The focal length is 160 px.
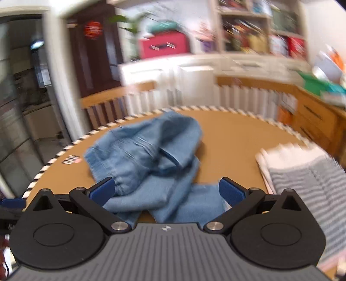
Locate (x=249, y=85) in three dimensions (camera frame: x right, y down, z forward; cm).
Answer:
(44.5, -30.5, 75.8)

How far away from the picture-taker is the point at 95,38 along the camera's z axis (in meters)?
1.574

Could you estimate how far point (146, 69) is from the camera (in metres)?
1.256

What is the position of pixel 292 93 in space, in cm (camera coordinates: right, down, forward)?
(59.0, -23.3, 57.1)

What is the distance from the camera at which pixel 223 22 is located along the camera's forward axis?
1042 millimetres

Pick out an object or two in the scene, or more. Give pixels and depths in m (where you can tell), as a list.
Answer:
- folded black-and-white striped garment (307, 179)
- jeans (151, 164): 0.351 m

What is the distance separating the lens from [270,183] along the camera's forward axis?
28.5 centimetres

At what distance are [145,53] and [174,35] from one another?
291 millimetres

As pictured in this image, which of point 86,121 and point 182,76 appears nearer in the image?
point 182,76

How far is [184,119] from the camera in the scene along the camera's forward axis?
43.2 cm

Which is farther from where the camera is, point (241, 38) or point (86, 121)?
point (86, 121)

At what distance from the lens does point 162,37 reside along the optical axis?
3.706ft

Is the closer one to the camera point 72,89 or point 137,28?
point 137,28

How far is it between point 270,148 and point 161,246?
49.0 cm

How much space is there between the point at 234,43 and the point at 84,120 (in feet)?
7.027

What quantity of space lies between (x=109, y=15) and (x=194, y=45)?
1.168 m

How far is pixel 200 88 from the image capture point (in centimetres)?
127.2

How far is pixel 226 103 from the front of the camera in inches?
50.67
